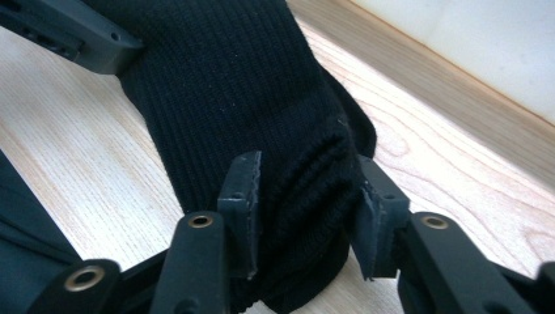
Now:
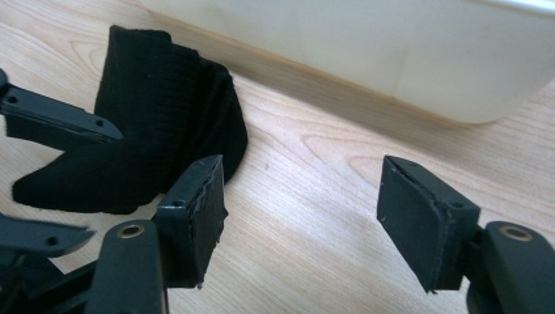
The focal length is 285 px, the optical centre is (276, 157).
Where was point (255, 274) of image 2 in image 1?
out of view
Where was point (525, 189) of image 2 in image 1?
out of view
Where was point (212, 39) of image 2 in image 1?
[379, 32]
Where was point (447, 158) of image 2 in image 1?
out of view
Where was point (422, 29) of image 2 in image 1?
out of view
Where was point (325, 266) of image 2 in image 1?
out of view
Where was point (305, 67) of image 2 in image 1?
[533, 117]
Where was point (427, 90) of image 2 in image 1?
out of view
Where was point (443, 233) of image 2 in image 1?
on the gripper
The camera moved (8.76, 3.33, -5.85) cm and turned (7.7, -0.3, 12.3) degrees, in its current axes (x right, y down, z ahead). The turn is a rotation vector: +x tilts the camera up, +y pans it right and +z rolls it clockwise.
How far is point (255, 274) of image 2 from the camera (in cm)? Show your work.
Same point in image 1: out of view, so can't triangulate
Depth by eye ≈ 13.9 cm
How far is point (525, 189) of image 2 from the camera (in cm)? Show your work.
Same point in image 1: out of view, so can't triangulate
Depth by eye ≈ 13.2 cm
